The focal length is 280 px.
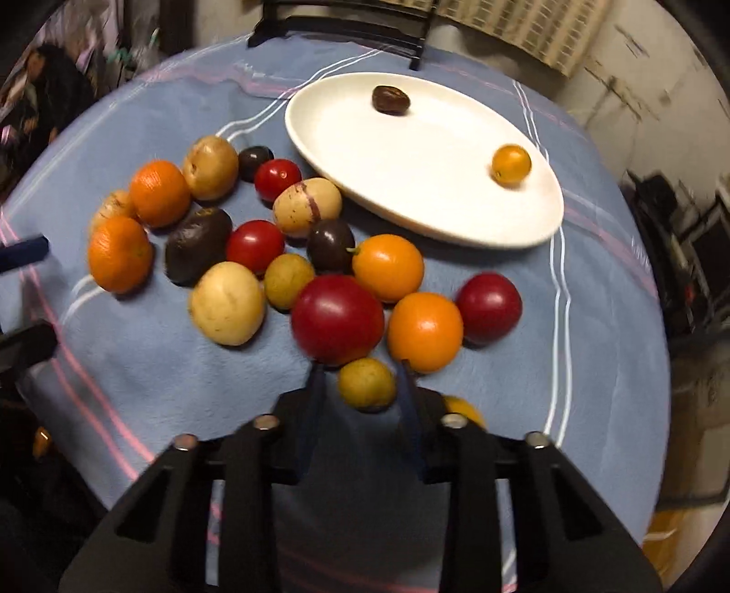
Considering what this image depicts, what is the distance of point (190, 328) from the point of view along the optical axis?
130mm

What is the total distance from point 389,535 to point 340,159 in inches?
9.58

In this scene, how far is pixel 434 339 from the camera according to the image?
119mm

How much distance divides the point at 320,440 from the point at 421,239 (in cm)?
13.3

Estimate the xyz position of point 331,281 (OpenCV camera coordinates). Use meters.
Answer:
(-0.013, -0.007, 0.117)

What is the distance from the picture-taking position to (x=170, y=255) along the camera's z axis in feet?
0.405

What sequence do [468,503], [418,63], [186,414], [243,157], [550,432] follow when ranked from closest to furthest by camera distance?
1. [468,503]
2. [186,414]
3. [550,432]
4. [243,157]
5. [418,63]

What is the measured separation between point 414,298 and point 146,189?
17.0 cm

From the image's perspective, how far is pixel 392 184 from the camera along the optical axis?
195 mm

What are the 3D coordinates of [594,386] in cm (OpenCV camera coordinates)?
(17.5, 6.6, 15.0)

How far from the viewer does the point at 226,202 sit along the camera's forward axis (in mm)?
171

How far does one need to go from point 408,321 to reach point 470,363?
54mm

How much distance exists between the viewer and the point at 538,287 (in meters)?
0.180

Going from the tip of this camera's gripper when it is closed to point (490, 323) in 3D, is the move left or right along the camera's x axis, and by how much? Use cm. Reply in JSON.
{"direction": "right", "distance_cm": 6.2}

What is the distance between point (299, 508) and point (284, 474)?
6.2 cm

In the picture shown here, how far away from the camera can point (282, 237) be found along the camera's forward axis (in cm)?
14.2

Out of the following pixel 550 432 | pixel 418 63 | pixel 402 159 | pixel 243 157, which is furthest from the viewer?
pixel 418 63

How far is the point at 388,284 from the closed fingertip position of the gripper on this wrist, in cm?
4.6

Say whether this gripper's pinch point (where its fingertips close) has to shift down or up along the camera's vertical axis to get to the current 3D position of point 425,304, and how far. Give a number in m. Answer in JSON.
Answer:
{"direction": "up", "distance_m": 0.034}

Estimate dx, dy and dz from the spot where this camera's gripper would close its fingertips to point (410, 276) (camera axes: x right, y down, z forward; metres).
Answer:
(0.023, -0.048, 0.009)

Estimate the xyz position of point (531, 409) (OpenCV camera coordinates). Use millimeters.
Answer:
(103, 67, 138)

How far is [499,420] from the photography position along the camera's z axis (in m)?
0.134

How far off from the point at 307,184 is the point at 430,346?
0.343ft

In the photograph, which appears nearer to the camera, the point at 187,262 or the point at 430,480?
the point at 430,480

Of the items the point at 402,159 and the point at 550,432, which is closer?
the point at 550,432

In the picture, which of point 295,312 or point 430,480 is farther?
point 295,312

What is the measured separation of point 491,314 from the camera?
12.6cm
